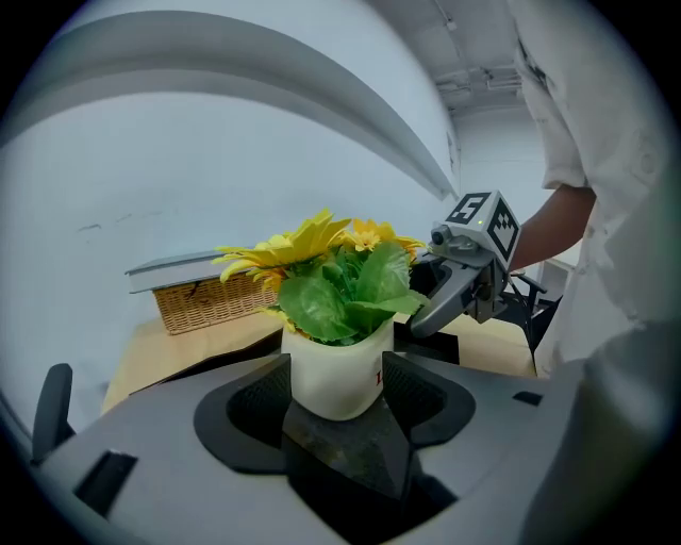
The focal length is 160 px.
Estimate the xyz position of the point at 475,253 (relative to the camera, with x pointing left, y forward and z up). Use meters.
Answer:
(-0.150, 0.148, 0.024)

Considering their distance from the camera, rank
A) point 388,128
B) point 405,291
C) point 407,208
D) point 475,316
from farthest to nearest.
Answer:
point 407,208, point 388,128, point 475,316, point 405,291

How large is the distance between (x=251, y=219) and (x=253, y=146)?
0.729 feet

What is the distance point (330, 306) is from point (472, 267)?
153 millimetres

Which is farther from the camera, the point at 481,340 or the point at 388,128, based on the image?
the point at 388,128

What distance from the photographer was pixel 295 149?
0.445m

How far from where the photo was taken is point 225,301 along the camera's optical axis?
0.277m

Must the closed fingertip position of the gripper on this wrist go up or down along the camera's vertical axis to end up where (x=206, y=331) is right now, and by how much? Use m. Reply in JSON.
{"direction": "down", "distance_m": 0.056}

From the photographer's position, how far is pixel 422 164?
3.545ft

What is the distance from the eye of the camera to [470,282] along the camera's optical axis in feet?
0.439

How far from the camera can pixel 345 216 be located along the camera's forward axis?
2.135ft

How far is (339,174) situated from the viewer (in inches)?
23.41

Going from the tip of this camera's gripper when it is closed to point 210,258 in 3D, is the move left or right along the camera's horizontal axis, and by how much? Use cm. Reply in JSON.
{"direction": "left", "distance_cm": 22.4}

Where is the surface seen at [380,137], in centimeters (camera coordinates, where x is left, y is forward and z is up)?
(-22.9, 74.6, 79.3)

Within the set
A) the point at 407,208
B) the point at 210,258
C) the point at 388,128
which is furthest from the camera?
the point at 407,208

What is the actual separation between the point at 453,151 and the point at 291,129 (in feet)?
7.097

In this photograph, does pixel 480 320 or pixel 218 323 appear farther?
pixel 218 323

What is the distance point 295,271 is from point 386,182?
3.140 ft

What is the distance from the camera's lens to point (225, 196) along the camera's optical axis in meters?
0.339

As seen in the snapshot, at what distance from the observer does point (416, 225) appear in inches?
46.46

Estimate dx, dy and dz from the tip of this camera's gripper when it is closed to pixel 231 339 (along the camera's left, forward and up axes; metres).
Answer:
(0.204, 0.135, -0.062)

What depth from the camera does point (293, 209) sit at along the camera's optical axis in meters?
0.484

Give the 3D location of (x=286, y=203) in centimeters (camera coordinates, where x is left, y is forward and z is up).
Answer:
(16.9, 46.6, 22.4)

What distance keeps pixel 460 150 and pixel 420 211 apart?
5.261ft

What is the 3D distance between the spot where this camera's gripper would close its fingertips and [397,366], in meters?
0.042

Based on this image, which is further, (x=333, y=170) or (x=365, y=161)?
(x=365, y=161)

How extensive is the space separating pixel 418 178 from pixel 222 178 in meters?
1.379
